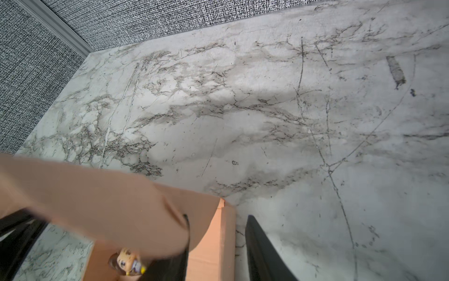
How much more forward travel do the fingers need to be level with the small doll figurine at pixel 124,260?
about 4.0 cm
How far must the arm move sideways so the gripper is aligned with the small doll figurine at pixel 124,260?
left 11.1 cm
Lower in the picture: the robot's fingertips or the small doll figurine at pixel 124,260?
the small doll figurine at pixel 124,260
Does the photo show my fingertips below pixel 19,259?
no
